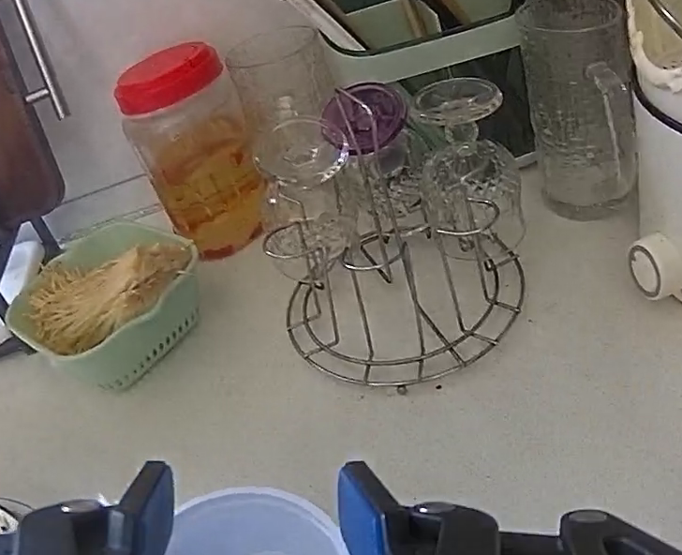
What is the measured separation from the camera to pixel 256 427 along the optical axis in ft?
1.412

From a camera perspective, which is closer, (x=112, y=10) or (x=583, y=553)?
(x=583, y=553)

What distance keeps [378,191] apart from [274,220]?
0.238 ft

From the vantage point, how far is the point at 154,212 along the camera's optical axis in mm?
679

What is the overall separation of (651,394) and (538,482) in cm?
8.8

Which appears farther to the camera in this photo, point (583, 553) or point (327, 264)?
point (327, 264)

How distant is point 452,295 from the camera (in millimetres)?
475

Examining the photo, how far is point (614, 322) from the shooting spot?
421 mm

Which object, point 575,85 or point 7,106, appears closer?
point 575,85

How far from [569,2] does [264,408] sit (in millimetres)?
351

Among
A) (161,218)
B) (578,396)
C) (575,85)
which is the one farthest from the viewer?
(161,218)

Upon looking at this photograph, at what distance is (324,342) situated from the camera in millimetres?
474

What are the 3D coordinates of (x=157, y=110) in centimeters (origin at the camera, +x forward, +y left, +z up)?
(51.6, 14.0, 13.2)

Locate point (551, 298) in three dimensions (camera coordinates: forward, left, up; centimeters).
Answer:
(45.2, -14.2, -1.3)

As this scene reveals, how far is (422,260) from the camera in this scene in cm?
51.0

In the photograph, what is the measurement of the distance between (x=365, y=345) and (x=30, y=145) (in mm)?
331

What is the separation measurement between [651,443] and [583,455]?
0.130ft

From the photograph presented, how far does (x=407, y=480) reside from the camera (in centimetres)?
37.2

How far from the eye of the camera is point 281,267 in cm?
55.2

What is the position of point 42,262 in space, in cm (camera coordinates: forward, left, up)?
(64.6, 29.6, 1.7)

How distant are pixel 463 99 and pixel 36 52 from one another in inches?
13.67

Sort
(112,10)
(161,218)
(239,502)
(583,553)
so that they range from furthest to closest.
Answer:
(161,218)
(112,10)
(239,502)
(583,553)

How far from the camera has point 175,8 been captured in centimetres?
55.0
